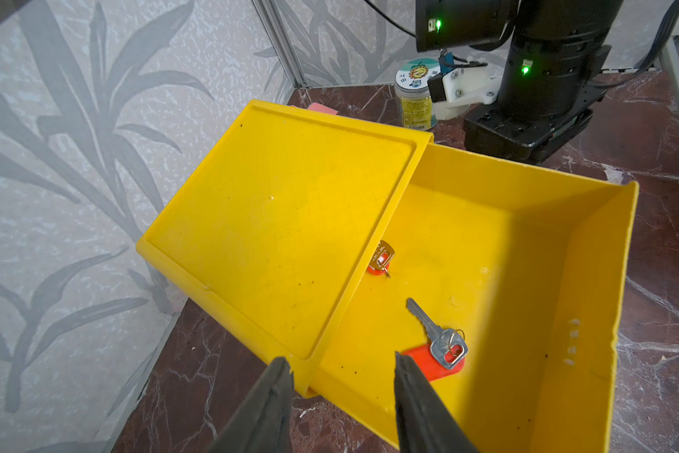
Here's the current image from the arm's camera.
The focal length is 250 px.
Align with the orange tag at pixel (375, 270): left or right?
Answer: Hmm, right.
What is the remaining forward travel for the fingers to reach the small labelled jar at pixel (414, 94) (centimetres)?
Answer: About 40.9 centimetres, forward only.
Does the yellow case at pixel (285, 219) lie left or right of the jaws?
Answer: Left!
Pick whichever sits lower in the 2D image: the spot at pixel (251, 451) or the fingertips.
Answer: In the 2D image, the spot at pixel (251, 451) appears lower than the fingertips.
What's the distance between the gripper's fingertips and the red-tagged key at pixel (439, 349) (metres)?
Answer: Looks like 0.124 metres.
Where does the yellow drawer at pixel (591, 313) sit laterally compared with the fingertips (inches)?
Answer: Looks like 5.7 inches to the right.
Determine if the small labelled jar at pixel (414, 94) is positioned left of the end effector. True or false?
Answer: false
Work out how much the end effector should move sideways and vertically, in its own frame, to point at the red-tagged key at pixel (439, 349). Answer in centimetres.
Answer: The gripper should go 7.3 centimetres to the right and 7.5 centimetres down.
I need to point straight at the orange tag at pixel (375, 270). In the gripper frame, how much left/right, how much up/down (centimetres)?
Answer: The alignment correction needed for the orange tag at pixel (375, 270) in the gripper frame is 3.1 centimetres to the right and 4.7 centimetres down.
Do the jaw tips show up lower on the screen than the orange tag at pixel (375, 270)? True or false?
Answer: True.
